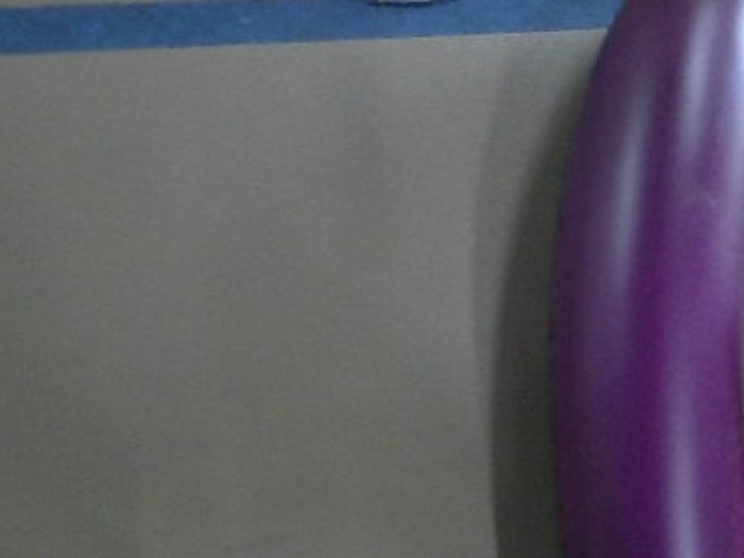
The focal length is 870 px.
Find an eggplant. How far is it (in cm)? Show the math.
Position in the image: (661, 185)
Edge pixels: (550, 356), (740, 359)
Span in the image = √((740 − 550)² + (359 − 356)²) = 190 px
Real span ≈ 3.9 cm
Depth = focal length × real span ÷ span in the image = 870 × 3.9 ÷ 190 = 17.9 cm
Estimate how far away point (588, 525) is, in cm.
18.2
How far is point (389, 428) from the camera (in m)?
0.20
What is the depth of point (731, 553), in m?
0.18
